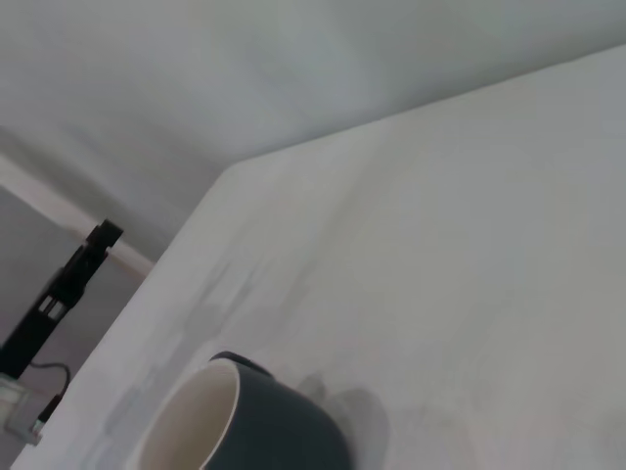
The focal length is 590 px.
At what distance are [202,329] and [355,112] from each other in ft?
0.90

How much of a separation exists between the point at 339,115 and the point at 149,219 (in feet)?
2.54

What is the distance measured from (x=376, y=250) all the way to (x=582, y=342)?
0.20 metres

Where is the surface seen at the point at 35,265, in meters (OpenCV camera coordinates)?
(-0.722, 0.075, 1.521)

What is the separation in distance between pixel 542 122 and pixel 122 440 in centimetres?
45.8

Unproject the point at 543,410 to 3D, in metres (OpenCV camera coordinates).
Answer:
(0.101, 0.079, 0.271)

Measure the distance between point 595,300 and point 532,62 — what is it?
24.9 cm

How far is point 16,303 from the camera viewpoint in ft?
4.88

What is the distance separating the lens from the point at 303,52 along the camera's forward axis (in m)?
0.59

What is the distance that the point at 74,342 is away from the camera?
154.3cm

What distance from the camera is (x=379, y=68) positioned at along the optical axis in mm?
560

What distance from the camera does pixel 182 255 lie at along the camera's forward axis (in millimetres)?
779

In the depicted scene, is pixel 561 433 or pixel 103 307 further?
pixel 103 307

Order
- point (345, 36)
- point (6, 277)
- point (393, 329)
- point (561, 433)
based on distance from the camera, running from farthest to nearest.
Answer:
point (6, 277), point (345, 36), point (393, 329), point (561, 433)

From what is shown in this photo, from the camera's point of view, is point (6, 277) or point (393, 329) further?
point (6, 277)

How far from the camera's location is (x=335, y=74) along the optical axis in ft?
1.96

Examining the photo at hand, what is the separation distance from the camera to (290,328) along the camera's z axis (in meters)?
0.47

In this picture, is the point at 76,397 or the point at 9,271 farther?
the point at 9,271

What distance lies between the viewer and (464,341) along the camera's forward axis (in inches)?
13.04

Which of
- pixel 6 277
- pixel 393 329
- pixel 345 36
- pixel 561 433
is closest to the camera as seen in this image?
pixel 561 433

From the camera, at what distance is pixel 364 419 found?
1.146 ft

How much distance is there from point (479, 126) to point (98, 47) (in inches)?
21.65

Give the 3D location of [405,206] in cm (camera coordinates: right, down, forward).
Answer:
(6.7, -2.4, 46.2)
